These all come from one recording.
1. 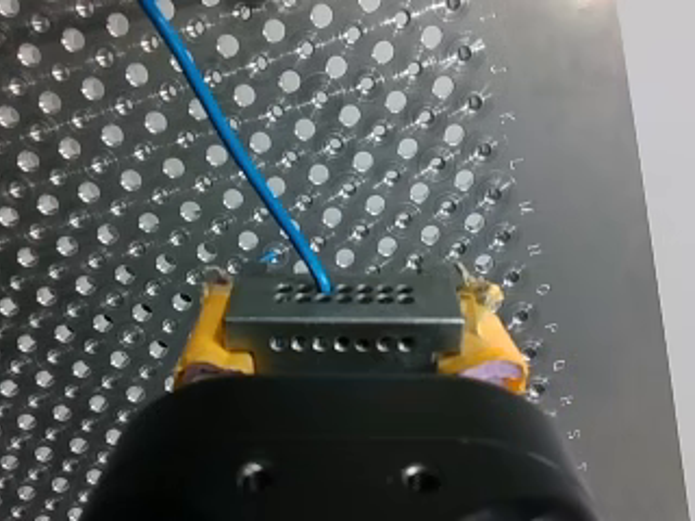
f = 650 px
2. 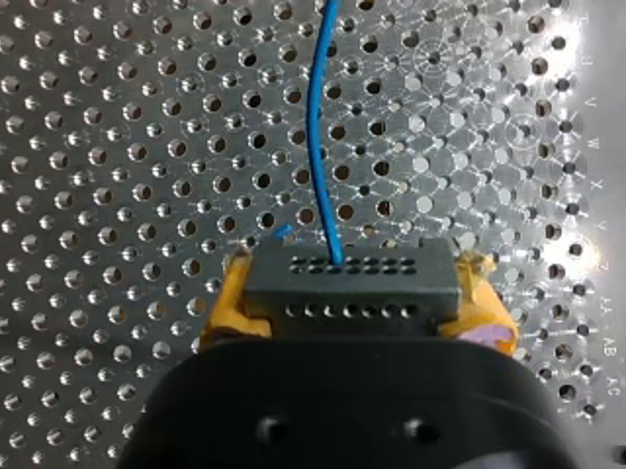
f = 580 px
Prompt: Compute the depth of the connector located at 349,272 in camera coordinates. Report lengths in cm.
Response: 11.8

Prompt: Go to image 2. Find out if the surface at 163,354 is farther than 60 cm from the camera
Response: No.

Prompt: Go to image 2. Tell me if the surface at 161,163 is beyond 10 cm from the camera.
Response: Yes.

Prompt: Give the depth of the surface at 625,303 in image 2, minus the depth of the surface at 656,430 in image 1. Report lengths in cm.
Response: -4.3

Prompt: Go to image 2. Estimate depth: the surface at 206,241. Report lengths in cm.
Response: 29.9

